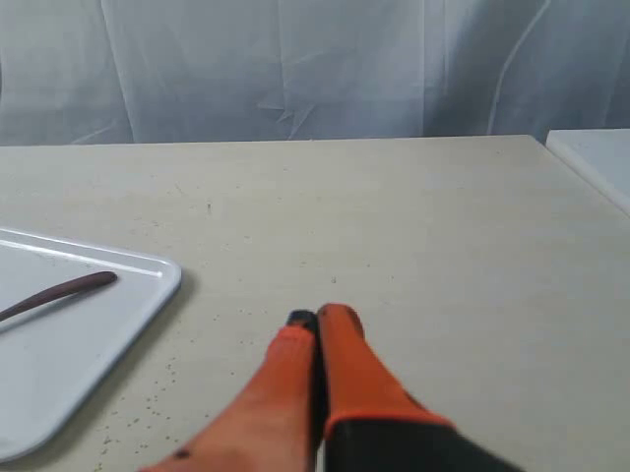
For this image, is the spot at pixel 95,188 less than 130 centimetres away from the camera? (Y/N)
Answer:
Y
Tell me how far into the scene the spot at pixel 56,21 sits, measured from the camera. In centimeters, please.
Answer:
69.8 centimetres
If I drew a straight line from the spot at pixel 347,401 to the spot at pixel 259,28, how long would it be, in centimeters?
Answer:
70.9 centimetres
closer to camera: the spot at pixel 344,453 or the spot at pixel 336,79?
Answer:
the spot at pixel 344,453
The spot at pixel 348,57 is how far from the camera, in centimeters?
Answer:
74.1 centimetres
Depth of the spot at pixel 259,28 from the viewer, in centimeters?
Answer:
71.1 centimetres
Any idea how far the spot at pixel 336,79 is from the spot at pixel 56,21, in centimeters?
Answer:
41.1 centimetres
